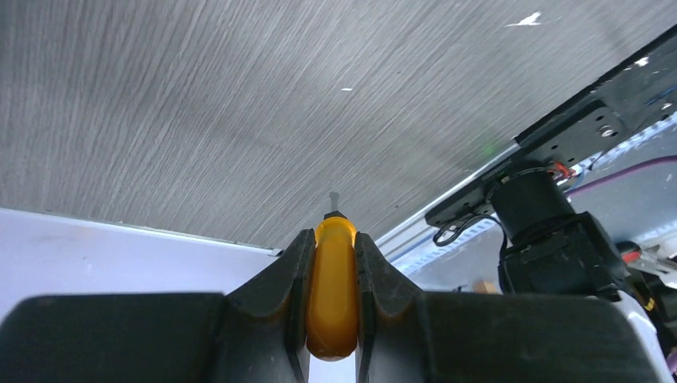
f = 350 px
Q: How much distance separates the camera from the spot at pixel x=514, y=242?
A. 5.7 cm
B. 31.5 cm
C. 17.8 cm
D. 10.0 cm
A: B. 31.5 cm
Q: How much distance separates the camera from the spot at pixel x=198, y=118?
A. 11.8 cm
B. 23.6 cm
A: B. 23.6 cm
Q: How much distance separates the camera from the spot at pixel x=36, y=148?
A. 23.1 cm
B. 16.0 cm
C. 33.3 cm
A: A. 23.1 cm
Q: How much distance separates the camera from the spot at pixel x=668, y=115?
A. 14.7 cm
B. 6.7 cm
C. 32.3 cm
A: C. 32.3 cm
Q: How much distance separates the camera from the spot at pixel x=443, y=28?
A. 21.2 cm
B. 10.1 cm
A: A. 21.2 cm
Q: How much distance separates the camera from the spot at pixel x=201, y=231?
A. 35.5 cm
B. 96.7 cm
C. 58.6 cm
A: A. 35.5 cm
